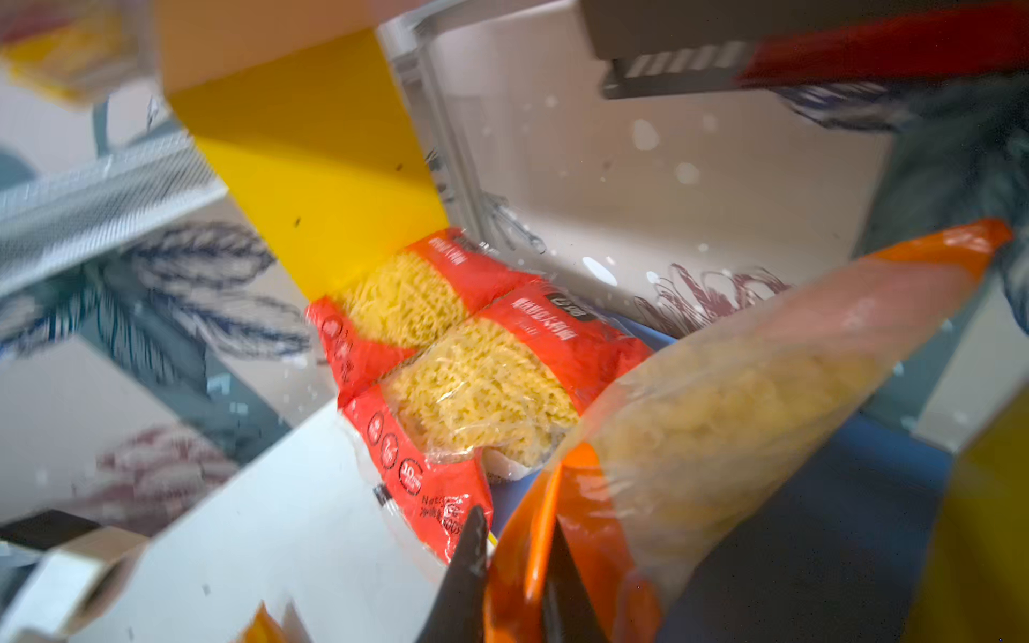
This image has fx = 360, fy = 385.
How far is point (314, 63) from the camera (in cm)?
32.7
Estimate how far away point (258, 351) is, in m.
0.548
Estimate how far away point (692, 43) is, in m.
0.181
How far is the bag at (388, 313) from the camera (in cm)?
37.4
